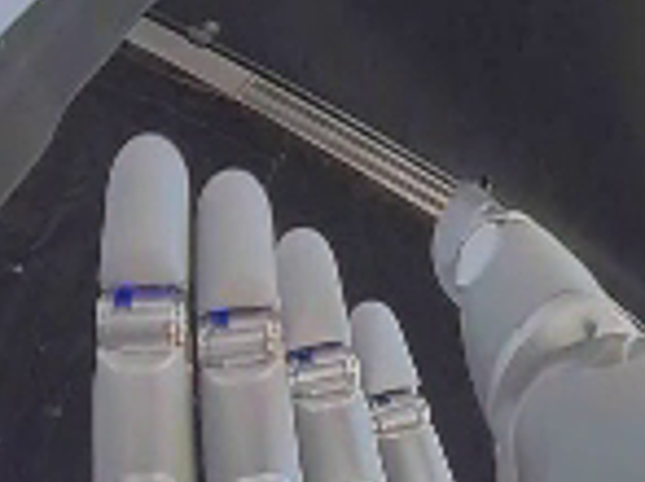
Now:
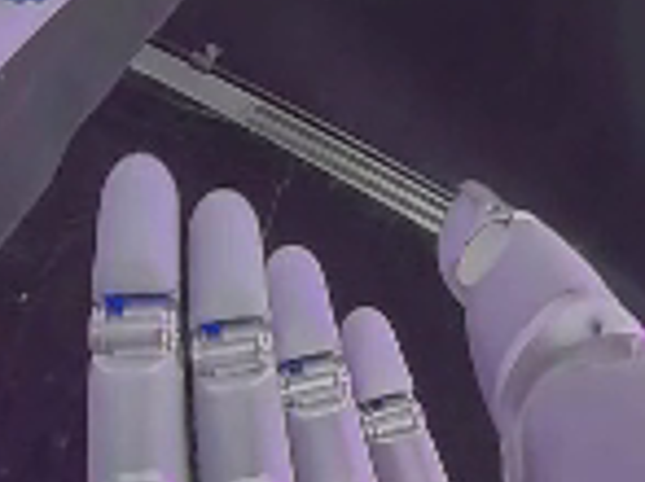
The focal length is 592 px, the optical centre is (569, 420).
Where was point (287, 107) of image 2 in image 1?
[284, 83]
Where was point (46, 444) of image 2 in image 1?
[38, 414]
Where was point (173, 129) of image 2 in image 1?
[168, 102]
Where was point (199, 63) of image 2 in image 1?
[197, 38]
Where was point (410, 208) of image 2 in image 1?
[410, 190]
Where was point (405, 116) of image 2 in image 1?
[402, 95]
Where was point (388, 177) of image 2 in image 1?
[388, 159]
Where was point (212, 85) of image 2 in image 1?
[209, 60]
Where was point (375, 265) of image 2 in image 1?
[368, 242]
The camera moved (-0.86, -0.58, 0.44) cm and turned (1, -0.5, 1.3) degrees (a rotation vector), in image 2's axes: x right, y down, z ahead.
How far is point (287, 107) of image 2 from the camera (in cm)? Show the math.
Match in image 1: (284, 83)
Lens distortion: too large to triangulate
Depth by eye ≈ 90.4 cm
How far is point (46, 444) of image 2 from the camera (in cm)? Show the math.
Match in image 1: (38, 414)
Lens distortion: too large to triangulate
Depth by eye ≈ 60.9 cm
